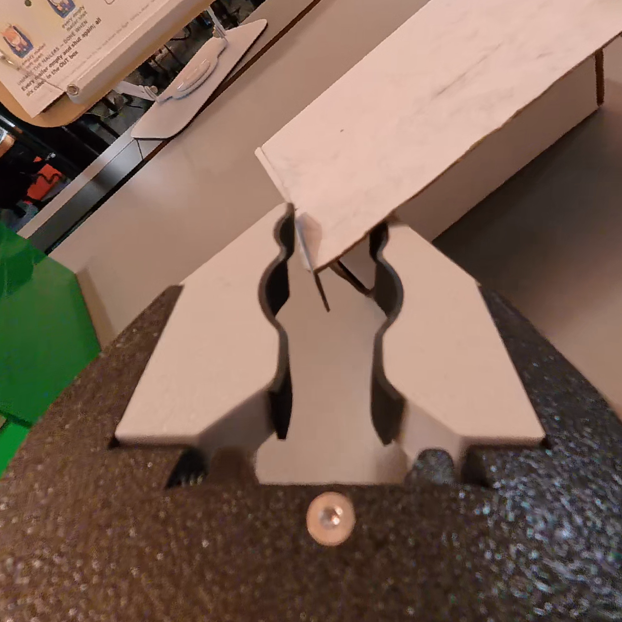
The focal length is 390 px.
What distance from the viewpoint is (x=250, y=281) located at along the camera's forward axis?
0.10m

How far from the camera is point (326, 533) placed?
0.06m

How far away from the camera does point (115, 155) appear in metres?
0.57

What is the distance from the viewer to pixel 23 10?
0.38 m

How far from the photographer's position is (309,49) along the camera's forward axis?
38.6cm

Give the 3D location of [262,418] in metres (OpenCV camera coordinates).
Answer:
(-0.008, 0.018, 0.074)

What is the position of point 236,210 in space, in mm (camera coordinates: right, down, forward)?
(-62, -86, 319)

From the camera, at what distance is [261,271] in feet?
0.33

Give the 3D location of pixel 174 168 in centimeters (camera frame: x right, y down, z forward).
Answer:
(-15.3, -16.2, 42.8)

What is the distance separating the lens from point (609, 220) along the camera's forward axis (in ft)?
0.51

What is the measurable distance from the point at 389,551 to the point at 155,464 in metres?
0.04

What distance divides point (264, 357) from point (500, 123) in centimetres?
9.4

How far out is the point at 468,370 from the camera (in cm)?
7.6

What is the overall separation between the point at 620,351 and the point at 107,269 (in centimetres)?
41.1

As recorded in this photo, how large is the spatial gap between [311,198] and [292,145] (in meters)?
0.06

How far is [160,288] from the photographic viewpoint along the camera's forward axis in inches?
12.94
